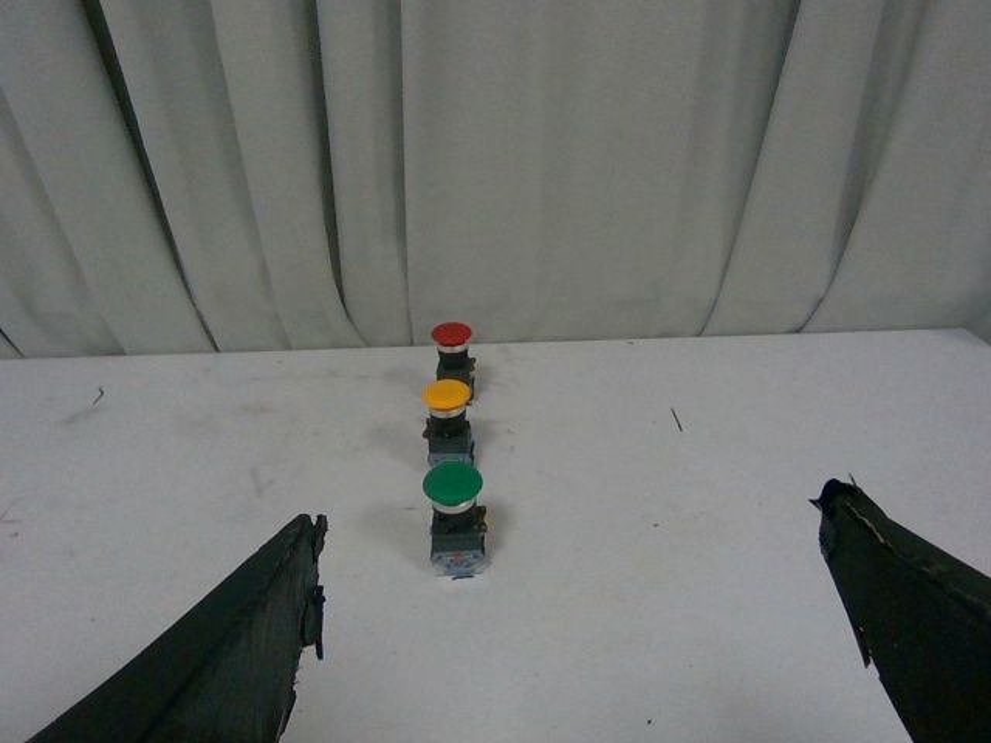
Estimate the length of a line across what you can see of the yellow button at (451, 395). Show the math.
Physical span ≈ 3.7 cm
Endpoints: (423, 395), (469, 395)
Apparent span = 469 - 423 = 46 px
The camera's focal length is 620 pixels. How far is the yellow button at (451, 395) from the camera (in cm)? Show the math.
Distance from the camera = focal length × physical span / apparent span = 620 × 3.7 / 46 = 49.9 cm
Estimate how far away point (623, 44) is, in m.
0.532
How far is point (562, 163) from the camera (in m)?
0.590
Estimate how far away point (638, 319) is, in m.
0.697
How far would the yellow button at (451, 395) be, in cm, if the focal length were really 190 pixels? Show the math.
Distance from the camera = focal length × physical span / apparent span = 190 × 3.7 / 46 = 15.3 cm
